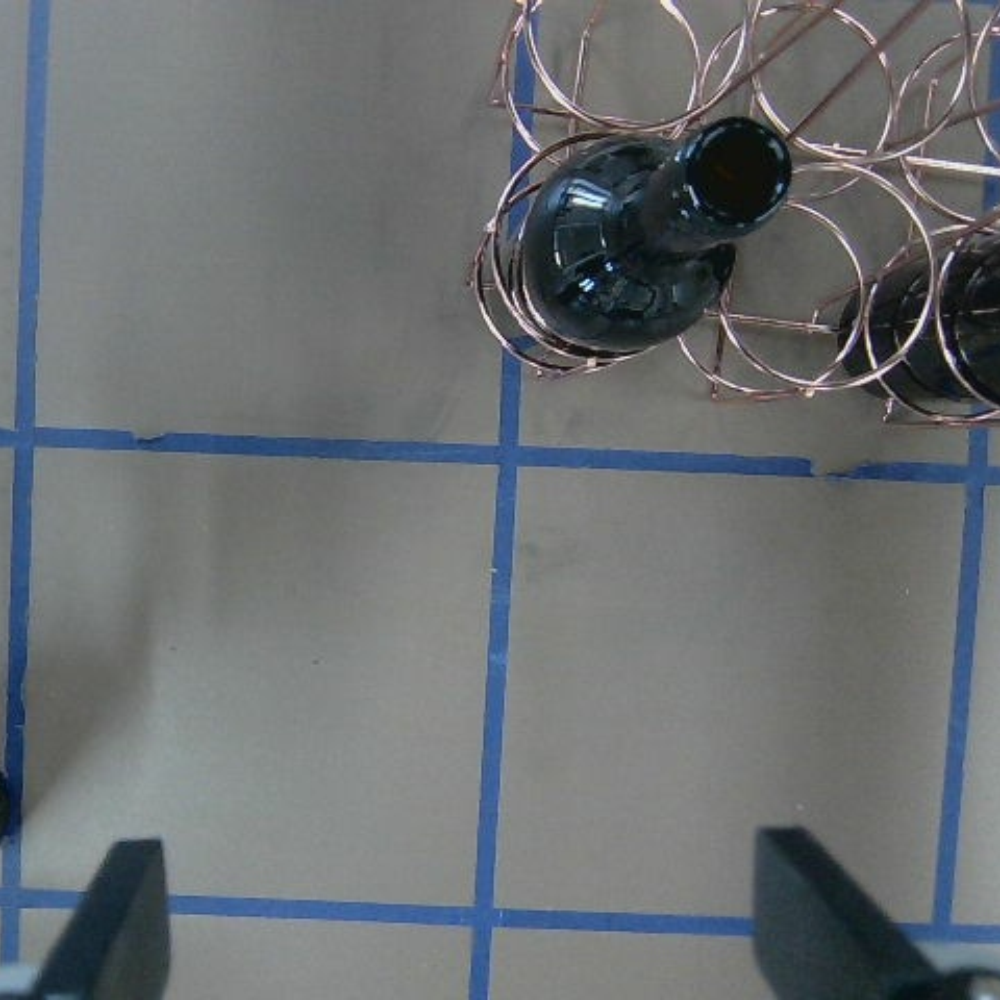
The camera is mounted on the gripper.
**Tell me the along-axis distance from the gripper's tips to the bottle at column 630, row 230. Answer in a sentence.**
Along the gripper's pointing direction, the bottle at column 630, row 230 lies ahead of the fingertips by 5.7 in.

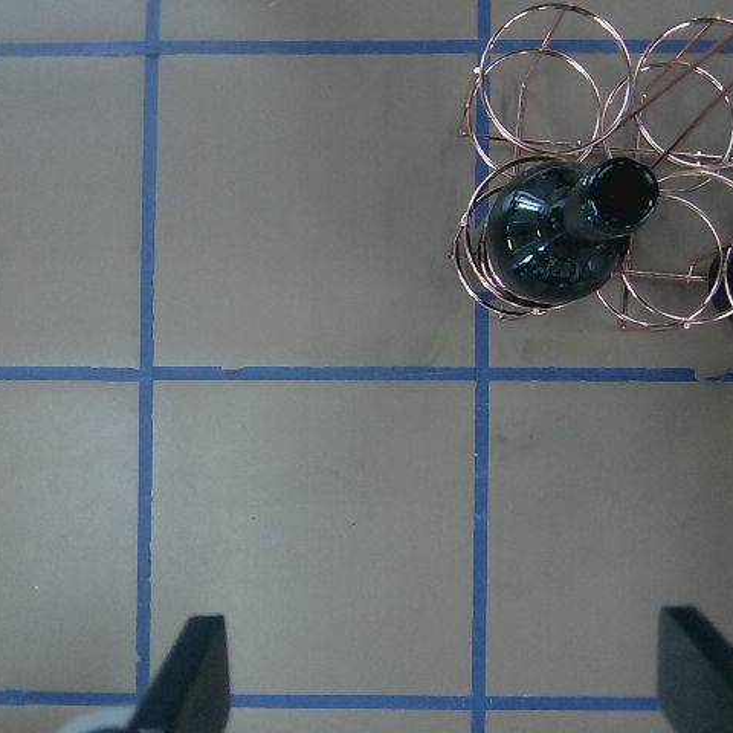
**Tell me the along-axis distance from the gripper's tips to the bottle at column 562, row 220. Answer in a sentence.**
Along the gripper's pointing direction, the bottle at column 562, row 220 lies ahead of the fingertips by 6.6 in.

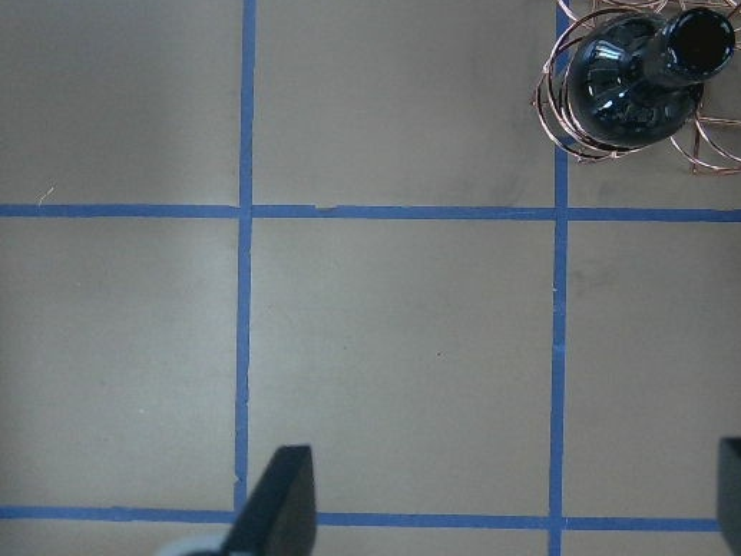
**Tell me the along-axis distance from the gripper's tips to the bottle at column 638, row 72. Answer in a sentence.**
Along the gripper's pointing direction, the bottle at column 638, row 72 lies ahead of the fingertips by 6.6 in.

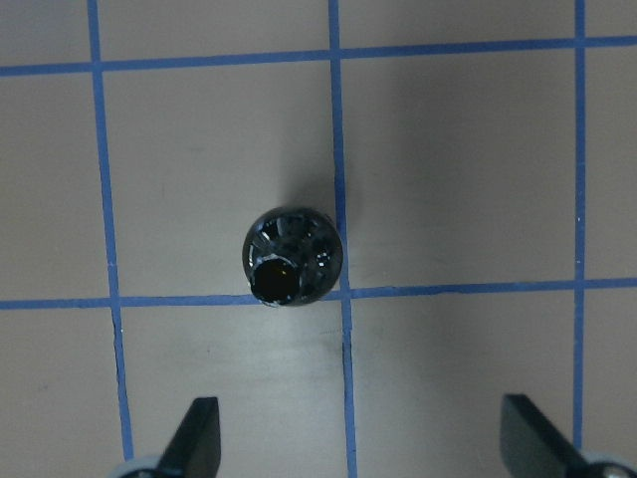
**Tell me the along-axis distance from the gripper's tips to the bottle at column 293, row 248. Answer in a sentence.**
Along the gripper's pointing direction, the bottle at column 293, row 248 lies ahead of the fingertips by 4.5 in.

